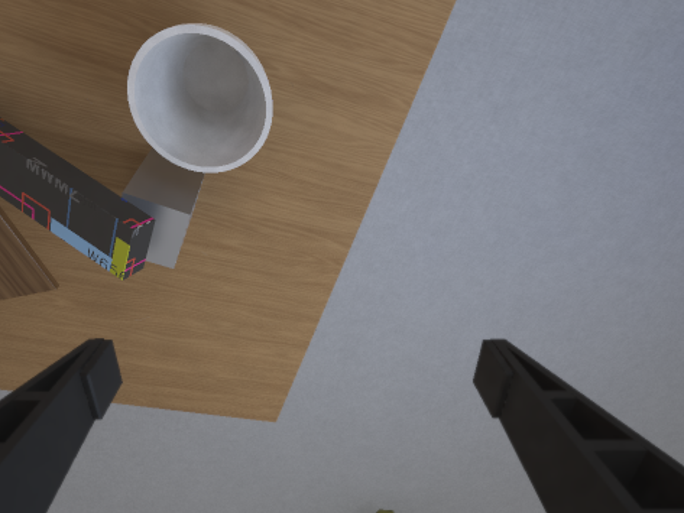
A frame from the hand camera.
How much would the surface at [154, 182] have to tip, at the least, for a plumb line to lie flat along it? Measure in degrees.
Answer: 0
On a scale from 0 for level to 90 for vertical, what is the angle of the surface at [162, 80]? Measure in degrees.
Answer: 75
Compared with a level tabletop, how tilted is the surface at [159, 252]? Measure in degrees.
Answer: 0
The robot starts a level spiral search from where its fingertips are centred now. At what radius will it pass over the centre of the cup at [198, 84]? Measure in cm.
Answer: 6.2
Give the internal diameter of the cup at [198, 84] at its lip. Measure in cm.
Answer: 9.0
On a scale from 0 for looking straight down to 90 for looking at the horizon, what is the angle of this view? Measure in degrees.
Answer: 36
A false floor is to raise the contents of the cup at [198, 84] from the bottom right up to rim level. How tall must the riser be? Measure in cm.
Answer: 7.9
